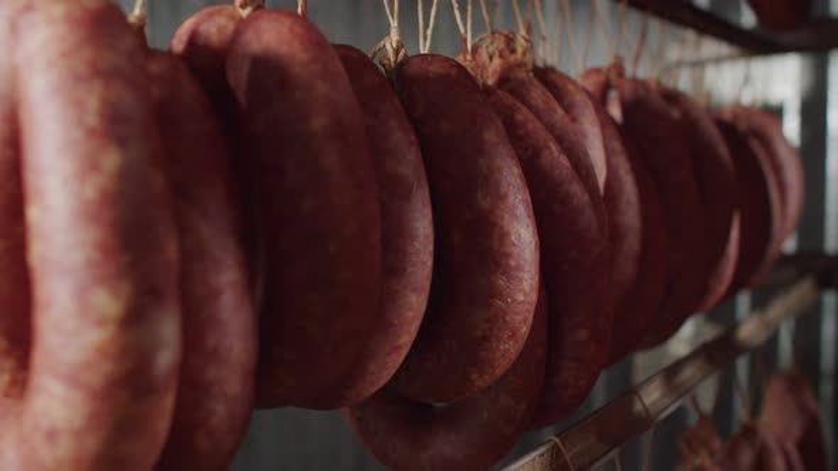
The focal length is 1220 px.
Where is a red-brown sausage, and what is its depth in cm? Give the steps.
Location: (307, 206)
Edges: (287, 13), (324, 407)
Size in pixels = sqrt((324 - 287)^2 + (407 - 13)^2) = 396 px
True size: about 18.0 cm
Distance from the camera = focal length * true size / size in pixels = 1220 * 18.0 / 396 = 55.5 cm
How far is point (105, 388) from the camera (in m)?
0.467
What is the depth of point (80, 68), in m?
0.471
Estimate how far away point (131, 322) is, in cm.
46.6
